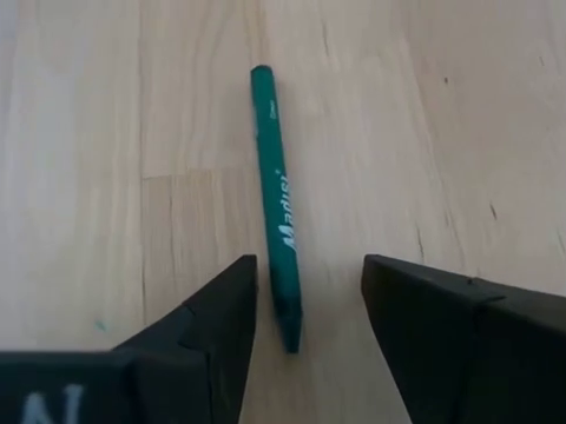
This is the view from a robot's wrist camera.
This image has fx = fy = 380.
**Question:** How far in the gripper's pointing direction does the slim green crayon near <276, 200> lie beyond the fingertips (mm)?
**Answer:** 10 mm.

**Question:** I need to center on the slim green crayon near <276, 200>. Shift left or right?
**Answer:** Left.

